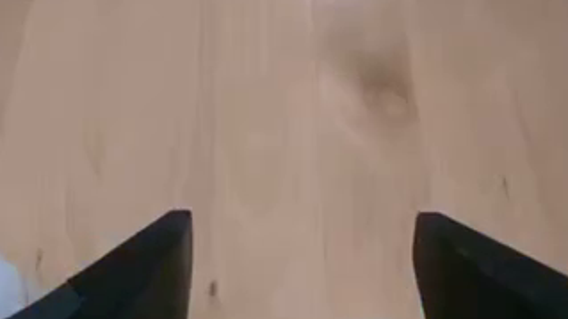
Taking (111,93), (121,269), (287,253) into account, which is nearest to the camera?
(121,269)

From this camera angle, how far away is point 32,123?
25.2 centimetres

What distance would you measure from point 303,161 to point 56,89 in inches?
4.64

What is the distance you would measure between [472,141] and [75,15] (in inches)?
7.88

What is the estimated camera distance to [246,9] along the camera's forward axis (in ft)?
0.961

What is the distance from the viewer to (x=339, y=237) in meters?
0.240

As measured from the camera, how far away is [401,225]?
0.805 ft

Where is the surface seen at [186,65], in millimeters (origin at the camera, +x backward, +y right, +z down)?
(-274, -47, -45)

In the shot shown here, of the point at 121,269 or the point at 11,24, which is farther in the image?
the point at 11,24

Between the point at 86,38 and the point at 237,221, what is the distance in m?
0.120

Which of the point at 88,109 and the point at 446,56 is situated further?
the point at 446,56

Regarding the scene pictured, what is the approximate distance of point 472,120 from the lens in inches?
10.77

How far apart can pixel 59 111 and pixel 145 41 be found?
0.176ft

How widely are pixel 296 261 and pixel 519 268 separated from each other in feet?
0.500

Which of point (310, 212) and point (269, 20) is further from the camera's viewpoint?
point (269, 20)

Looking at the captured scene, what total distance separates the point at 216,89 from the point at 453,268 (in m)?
0.191

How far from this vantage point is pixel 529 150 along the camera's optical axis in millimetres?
268

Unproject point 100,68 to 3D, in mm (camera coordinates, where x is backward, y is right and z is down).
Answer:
(-269, -87, -43)

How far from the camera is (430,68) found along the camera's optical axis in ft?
0.937

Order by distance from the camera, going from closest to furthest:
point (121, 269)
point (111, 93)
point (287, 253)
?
point (121, 269), point (287, 253), point (111, 93)

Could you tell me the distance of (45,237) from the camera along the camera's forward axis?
0.228 meters

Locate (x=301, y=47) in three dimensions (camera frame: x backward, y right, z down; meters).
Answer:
(-0.285, 0.008, -0.055)

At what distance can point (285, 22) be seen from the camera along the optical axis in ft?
0.956
